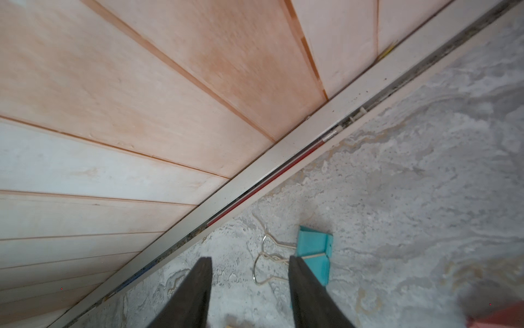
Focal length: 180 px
How far to go forward till I'm level with the teal clip located at <313, 249>, in cm? No need to be exact. Number only. 3
Say whether the arm needs to shift left or right to align with the teal clip located at <313, 249>. right
In the approach direction, what's the distance between the fingertips and the wall rail located at <255, 173>, in cm? No need to be exact. Number only. 11
